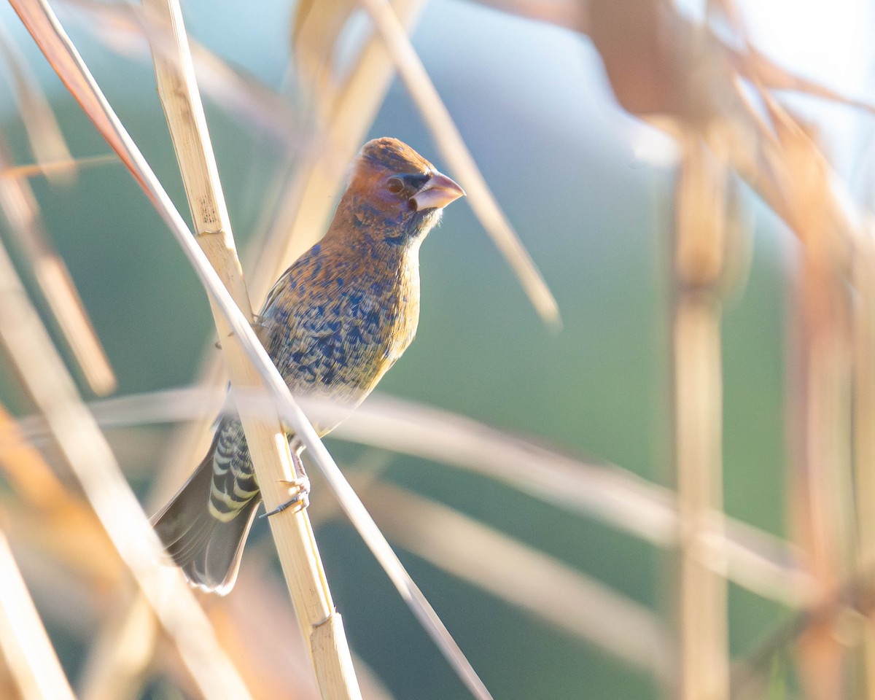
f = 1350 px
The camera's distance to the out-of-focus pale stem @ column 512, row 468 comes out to 321 mm.
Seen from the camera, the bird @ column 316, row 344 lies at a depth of 441 mm.
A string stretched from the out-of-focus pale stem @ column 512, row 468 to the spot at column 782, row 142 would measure 101 mm.
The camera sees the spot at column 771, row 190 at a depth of 326 mm.
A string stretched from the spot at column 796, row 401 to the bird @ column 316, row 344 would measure 171 mm.
